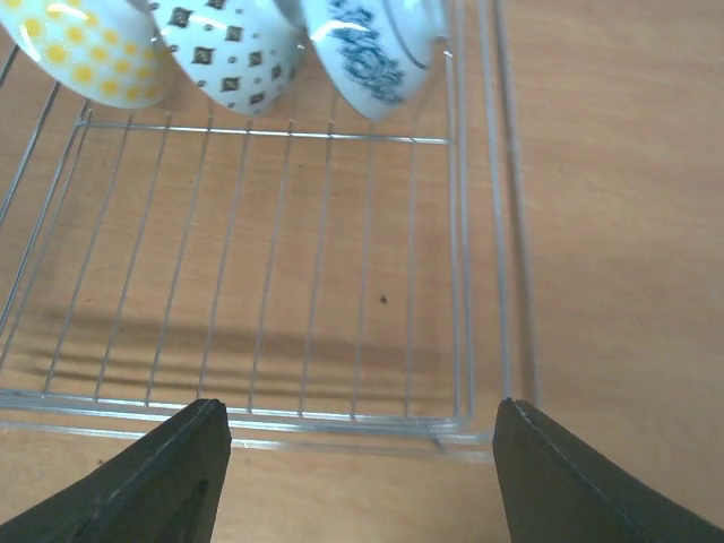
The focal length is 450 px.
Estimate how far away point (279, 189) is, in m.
0.33
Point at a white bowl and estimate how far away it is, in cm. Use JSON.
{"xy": [238, 48], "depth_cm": 26.1}
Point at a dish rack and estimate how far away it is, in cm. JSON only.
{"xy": [312, 266], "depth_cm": 31.0}
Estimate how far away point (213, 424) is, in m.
0.09
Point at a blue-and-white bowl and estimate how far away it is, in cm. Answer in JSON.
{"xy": [373, 44], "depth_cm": 25.5}
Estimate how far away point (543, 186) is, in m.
0.33
